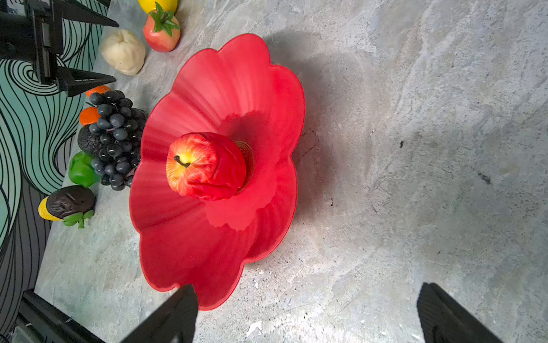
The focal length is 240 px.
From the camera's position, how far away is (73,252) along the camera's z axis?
51.5 centimetres

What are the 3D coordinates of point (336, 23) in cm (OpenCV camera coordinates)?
(6.9, -15.0, 24.9)

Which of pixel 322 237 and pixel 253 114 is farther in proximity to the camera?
pixel 253 114

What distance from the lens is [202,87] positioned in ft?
1.027

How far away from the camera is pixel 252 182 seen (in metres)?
0.272

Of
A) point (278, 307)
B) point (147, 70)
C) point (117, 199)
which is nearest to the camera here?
point (278, 307)

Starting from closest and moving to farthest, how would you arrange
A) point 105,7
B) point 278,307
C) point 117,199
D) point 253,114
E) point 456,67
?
1. point 456,67
2. point 278,307
3. point 253,114
4. point 117,199
5. point 105,7

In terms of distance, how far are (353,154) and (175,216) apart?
222mm

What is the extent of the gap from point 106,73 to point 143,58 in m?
0.193

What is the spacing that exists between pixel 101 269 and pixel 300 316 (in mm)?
379

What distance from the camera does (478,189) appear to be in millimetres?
152

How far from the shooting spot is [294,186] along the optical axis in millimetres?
178

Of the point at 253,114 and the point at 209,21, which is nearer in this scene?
the point at 253,114

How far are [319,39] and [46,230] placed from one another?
0.765 m

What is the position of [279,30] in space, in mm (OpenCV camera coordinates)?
(9, -167, 301)

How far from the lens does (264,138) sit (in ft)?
0.896

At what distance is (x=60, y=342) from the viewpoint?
435 millimetres

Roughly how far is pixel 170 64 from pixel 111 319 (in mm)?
386

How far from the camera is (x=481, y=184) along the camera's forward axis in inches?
5.97

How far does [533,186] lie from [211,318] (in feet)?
0.990

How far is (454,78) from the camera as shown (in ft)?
0.560

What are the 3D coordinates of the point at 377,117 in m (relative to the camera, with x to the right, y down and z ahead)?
(0.092, -0.045, 0.202)

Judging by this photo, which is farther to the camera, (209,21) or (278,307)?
(209,21)
